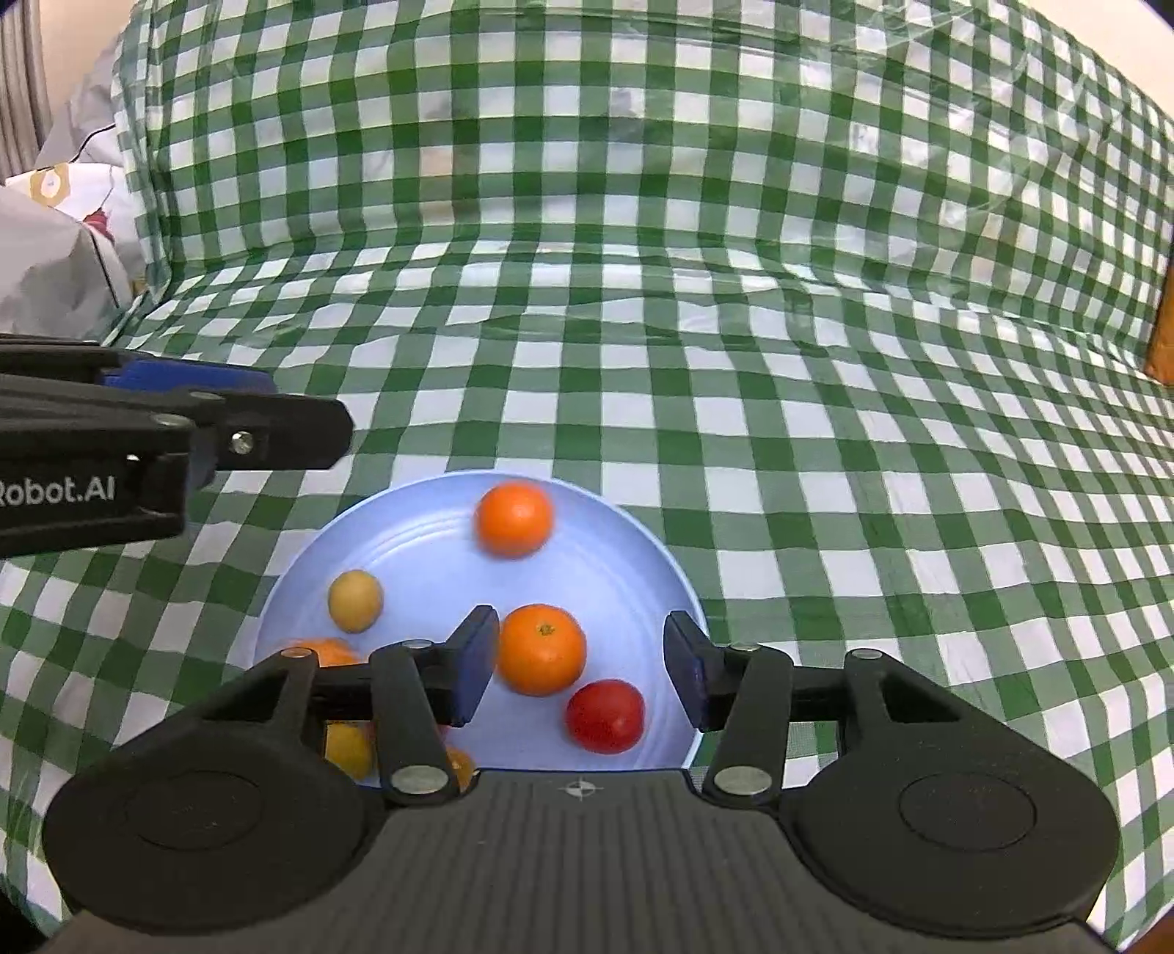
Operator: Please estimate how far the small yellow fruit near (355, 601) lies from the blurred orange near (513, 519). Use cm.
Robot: 8.3 centimeters
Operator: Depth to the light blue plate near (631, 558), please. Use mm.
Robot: 258 millimeters
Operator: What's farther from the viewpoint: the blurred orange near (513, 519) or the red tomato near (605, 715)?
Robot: the blurred orange
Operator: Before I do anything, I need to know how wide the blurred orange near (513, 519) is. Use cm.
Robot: 3.9 centimeters
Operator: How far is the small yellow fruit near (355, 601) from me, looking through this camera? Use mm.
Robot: 231 millimeters
